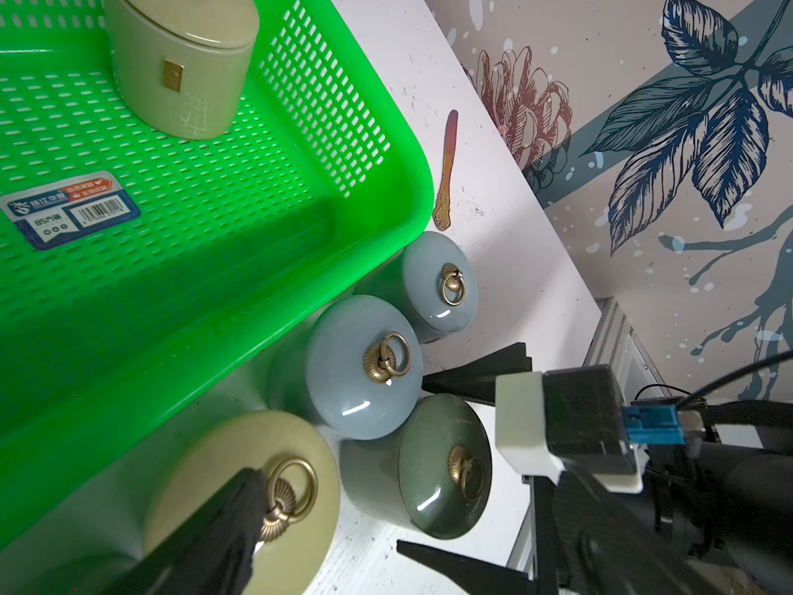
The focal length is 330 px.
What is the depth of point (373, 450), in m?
0.218
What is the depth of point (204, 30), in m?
0.192
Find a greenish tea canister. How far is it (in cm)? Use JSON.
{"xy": [417, 476], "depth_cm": 19.4}
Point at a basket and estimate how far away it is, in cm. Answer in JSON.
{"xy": [93, 331], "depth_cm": 19.3}
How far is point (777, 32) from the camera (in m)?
0.426
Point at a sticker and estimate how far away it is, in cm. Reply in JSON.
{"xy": [60, 211], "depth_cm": 20.0}
